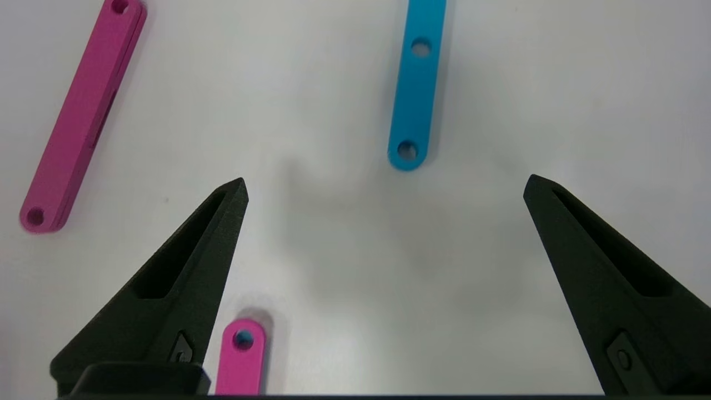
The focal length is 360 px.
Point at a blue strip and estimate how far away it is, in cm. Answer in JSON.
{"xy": [417, 84], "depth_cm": 17.0}
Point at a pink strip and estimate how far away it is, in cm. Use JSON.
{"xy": [84, 117], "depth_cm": 17.6}
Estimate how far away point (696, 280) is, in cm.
16.4
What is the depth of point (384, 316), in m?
0.170
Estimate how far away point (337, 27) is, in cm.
18.2
